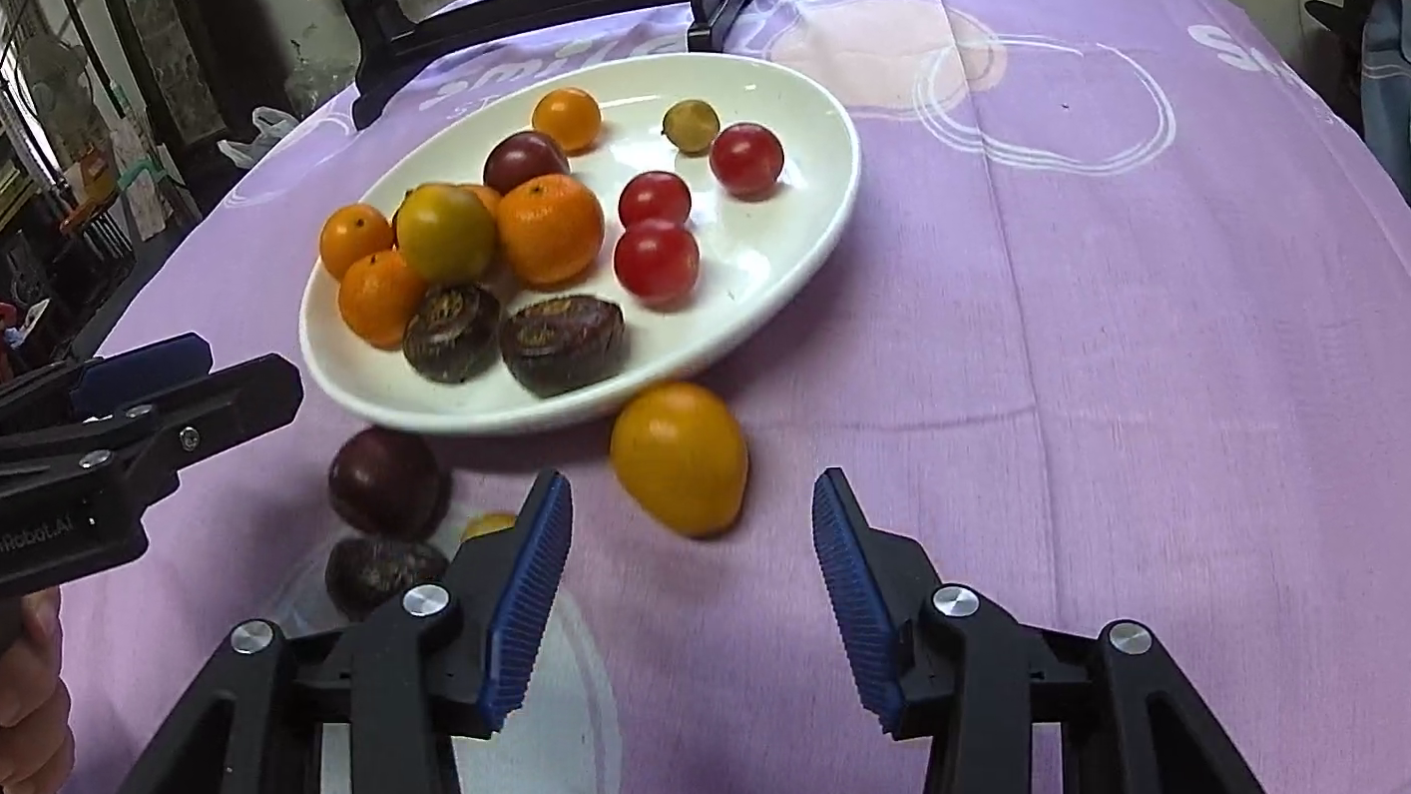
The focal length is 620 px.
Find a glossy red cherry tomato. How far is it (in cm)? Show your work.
Position in the image: (654, 258)
Opposite edges: (614, 262), (699, 262)
Size in the image = 699 - 614 = 85 px
Actual size ≈ 3.0 cm
Distance = focal length * actual size / size in the image = 620 * 3.0 / 85 = 21.9 cm
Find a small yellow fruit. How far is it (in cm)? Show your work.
Position in the image: (677, 447)
Opposite edges: (631, 401), (739, 515)
Size in the image = sqrt((739 - 631)^2 + (515 - 401)^2) = 157 px
Actual size ≈ 4.2 cm
Distance = focal length * actual size / size in the image = 620 * 4.2 / 157 = 16.6 cm
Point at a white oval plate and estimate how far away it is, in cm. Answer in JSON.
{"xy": [765, 249], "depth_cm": 23.4}
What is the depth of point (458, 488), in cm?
19.6
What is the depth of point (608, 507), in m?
0.18
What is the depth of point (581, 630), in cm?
15.5
